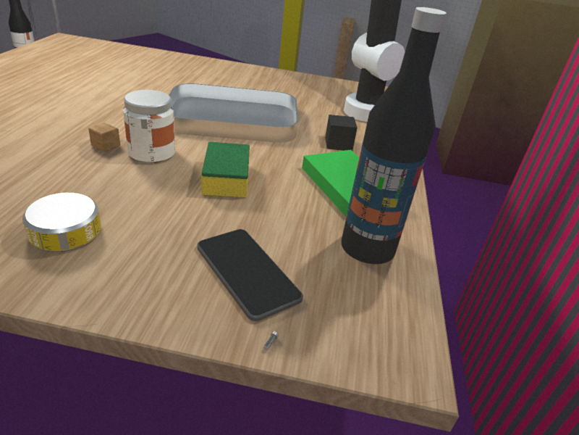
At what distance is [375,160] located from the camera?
0.511 meters

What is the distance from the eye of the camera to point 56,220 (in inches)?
21.07

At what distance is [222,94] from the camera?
0.983m

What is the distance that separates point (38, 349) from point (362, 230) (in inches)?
45.38

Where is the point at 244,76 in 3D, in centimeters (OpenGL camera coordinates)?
(-11.3, 35.8, -114.0)

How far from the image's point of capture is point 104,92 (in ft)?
3.145

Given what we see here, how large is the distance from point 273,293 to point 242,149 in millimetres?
295

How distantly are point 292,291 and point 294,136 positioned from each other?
0.423 meters

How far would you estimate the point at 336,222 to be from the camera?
657 millimetres

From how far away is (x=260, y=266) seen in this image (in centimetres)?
54.8

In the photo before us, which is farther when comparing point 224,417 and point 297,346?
point 224,417

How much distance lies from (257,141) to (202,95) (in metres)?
0.228

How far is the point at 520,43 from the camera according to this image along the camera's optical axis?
6.703ft

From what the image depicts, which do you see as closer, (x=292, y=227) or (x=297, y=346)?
(x=297, y=346)

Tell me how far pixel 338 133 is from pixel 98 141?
1.371 feet

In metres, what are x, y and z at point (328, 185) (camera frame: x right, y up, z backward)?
(0.061, 0.050, -0.702)

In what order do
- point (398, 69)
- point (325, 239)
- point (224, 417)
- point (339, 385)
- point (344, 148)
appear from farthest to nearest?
point (224, 417), point (398, 69), point (344, 148), point (325, 239), point (339, 385)

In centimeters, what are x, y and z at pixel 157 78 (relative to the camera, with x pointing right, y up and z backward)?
(-31.3, 32.8, -106.0)

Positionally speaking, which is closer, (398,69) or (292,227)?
(292,227)

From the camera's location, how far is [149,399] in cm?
120.4

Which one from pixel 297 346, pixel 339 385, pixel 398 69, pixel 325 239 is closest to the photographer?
pixel 339 385

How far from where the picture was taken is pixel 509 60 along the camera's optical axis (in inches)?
82.24

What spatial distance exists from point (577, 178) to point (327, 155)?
578 mm
